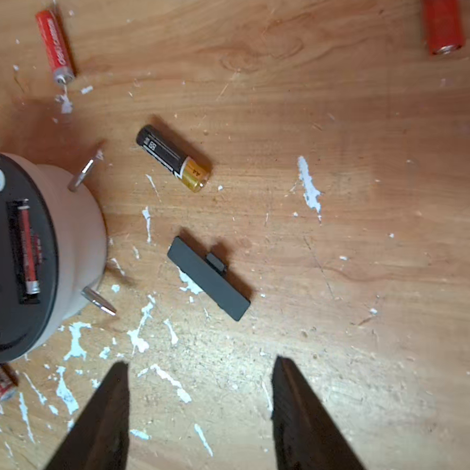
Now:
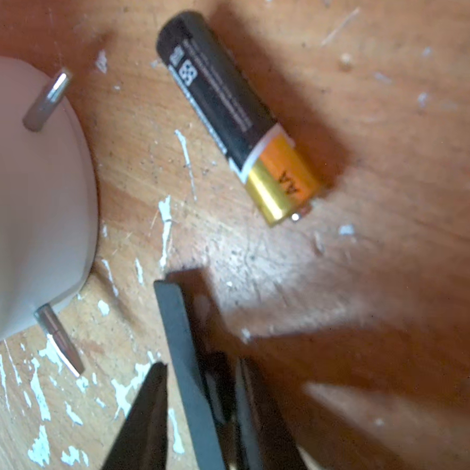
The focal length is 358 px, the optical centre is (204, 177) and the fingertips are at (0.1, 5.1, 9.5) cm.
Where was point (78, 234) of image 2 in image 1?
[99, 245]
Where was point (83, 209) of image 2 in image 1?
[100, 231]
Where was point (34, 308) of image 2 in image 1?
[82, 290]
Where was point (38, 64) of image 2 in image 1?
[57, 164]
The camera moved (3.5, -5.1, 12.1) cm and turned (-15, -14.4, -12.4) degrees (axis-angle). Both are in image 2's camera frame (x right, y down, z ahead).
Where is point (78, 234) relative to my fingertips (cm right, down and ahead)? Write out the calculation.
Match in image 1: (99, 245)
Lens distortion: small
With the camera's turn undone = (99, 245) rotated by (15, 14.4, 12.4) degrees = (191, 136)
Disparity in x = 191 - 78 = 113 px
Pixels from centre = 191 - 204 = -13 px
Depth = (focal length * move right - pixels from centre * move ahead) / disparity = (358 * 3.5 - (-13) * 12.1) / 113 = (1253 - (-157.3)) / 113 = 1410.3 / 113 = 12.5 cm
Right of the camera = (x - centre x) * depth / focal length = (78 - 204) * 12.5 / 358 = -4.4 cm
Down from the camera = (y - centre y) * depth / focal length = (234 - 177) * 12.5 / 358 = 2.0 cm
From the fingertips = (right, down, depth) - fingertips = (-4.4, 2.0, 12.5) - (0.1, 5.1, 9.5) = (-4.5, -3.1, 3.0) cm
Between the fingers? no
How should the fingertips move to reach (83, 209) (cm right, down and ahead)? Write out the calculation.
Match in image 1: (100, 231)
Lens distortion: small
With the camera's turn undone = (100, 231) rotated by (15, 14.4, 12.4) degrees = (194, 124)
Disparity in x = 194 - 83 = 111 px
Pixels from centre = 194 - 204 = -10 px
Depth = (focal length * move right - pixels from centre * move ahead) / disparity = (358 * 3.5 - (-10) * 12.1) / 111 = (1253 - (-121)) / 111 = 1374 / 111 = 12.4 cm
Right of the camera = (x - centre x) * depth / focal length = (83 - 204) * 12.4 / 358 = -4.2 cm
Down from the camera = (y - centre y) * depth / focal length = (209 - 177) * 12.4 / 358 = 1.1 cm
From the fingertips = (right, down, depth) - fingertips = (-4.2, 1.1, 12.4) - (0.1, 5.1, 9.5) = (-4.3, -4.0, 2.9) cm
Between the fingers? no
